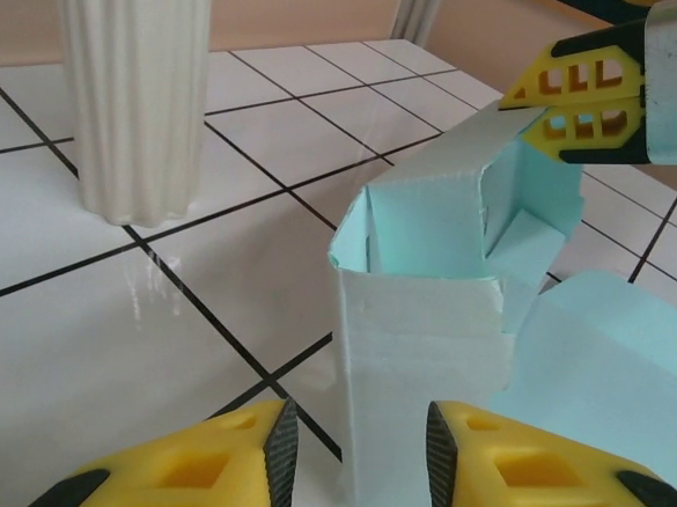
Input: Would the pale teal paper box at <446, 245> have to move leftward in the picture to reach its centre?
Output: yes
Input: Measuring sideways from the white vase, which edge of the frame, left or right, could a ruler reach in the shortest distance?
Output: left
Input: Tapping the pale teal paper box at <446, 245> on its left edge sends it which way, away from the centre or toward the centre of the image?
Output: away from the centre
